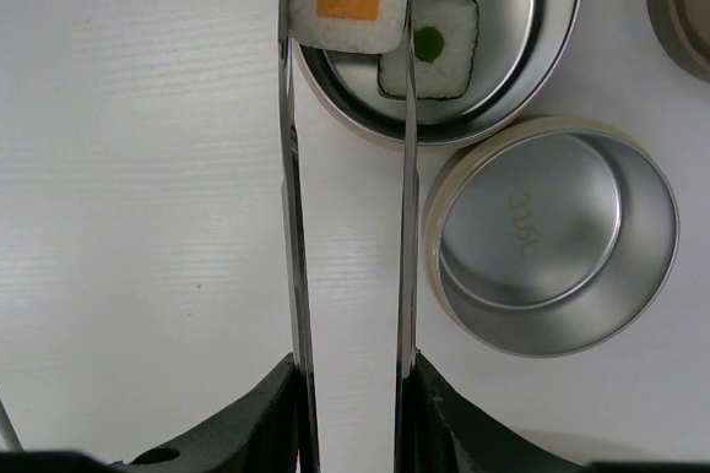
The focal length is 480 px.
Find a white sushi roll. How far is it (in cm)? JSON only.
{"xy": [340, 25], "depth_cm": 16.2}
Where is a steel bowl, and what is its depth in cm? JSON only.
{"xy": [551, 219], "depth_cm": 25.9}
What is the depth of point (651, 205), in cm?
22.4
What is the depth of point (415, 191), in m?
0.249
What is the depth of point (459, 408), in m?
0.099
